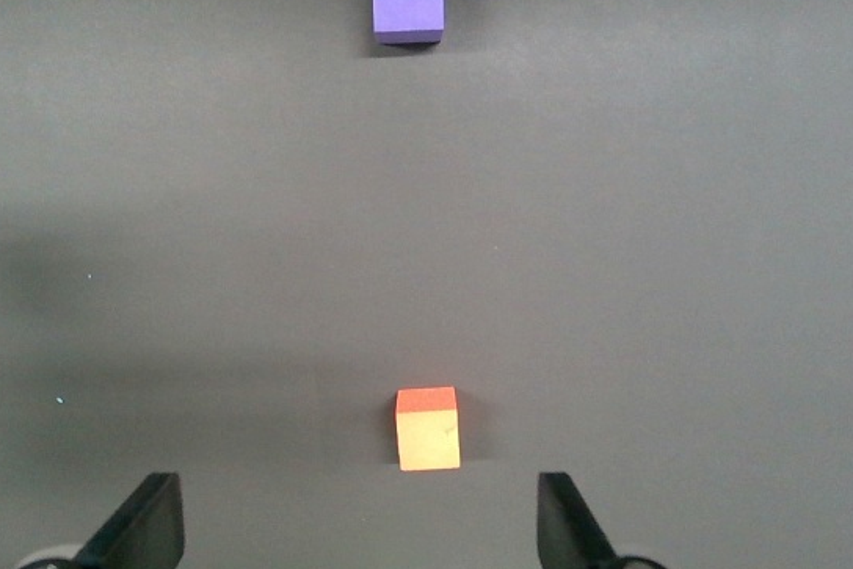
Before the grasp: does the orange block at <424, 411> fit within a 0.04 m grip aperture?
No
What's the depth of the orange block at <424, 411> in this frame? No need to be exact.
61 cm
